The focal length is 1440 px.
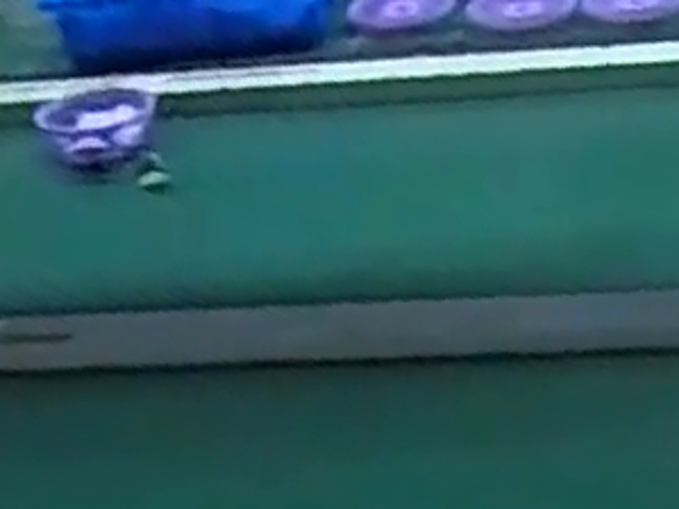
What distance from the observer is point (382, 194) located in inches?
42.42

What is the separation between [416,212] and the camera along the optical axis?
3.487 ft

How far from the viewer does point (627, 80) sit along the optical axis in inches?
45.31

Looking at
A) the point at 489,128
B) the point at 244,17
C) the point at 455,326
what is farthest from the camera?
the point at 244,17

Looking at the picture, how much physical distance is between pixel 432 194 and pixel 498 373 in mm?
301

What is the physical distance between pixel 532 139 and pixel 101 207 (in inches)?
13.21

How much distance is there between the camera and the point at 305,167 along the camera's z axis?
1114 mm

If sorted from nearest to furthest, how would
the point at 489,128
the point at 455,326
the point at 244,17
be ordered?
the point at 455,326, the point at 489,128, the point at 244,17

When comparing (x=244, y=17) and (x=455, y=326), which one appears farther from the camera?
(x=244, y=17)

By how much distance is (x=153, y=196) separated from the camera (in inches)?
44.18

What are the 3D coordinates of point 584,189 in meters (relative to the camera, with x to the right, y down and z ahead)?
(0.182, -0.048, 1.059)

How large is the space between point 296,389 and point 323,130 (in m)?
0.35

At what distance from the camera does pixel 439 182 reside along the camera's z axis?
1.08 meters

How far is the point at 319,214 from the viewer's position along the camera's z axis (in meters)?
1.08

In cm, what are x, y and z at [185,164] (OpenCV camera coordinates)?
(-11.9, -6.9, 113.2)

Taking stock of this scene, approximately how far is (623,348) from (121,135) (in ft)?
1.74

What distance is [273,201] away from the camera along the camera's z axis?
3.590ft

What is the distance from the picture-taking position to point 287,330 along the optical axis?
0.82m

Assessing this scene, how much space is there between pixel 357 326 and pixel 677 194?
322 mm

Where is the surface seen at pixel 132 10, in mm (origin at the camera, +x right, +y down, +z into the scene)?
(-184, -218, 1320)

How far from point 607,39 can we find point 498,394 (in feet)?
1.73
